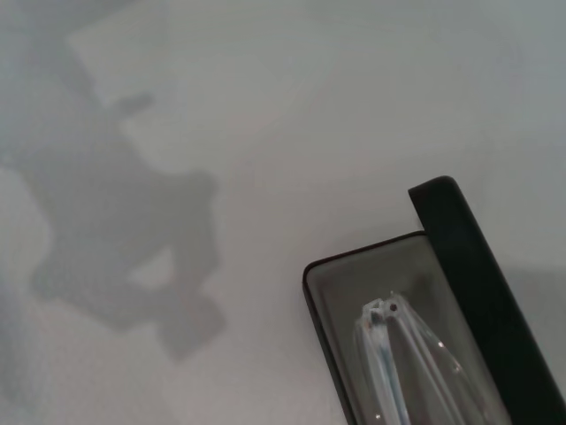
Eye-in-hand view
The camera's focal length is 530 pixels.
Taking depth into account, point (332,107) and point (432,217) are 12.5 centimetres apart.
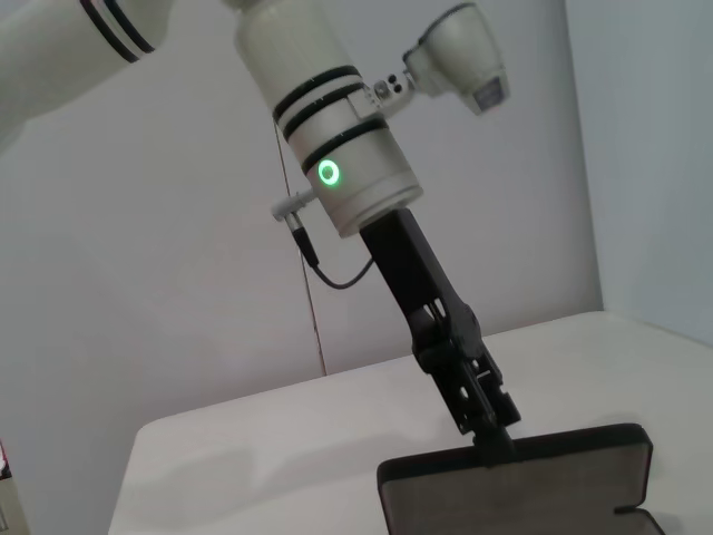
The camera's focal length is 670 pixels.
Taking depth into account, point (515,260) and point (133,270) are 48.3 centimetres apart.
